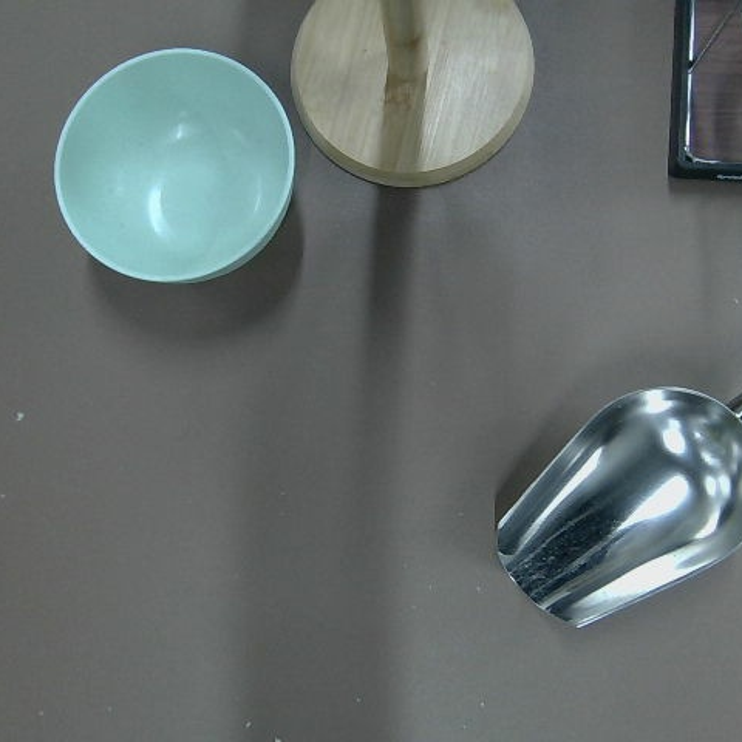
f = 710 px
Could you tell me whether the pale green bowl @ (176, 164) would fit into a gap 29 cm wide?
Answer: yes
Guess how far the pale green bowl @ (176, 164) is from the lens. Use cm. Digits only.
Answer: 44.2
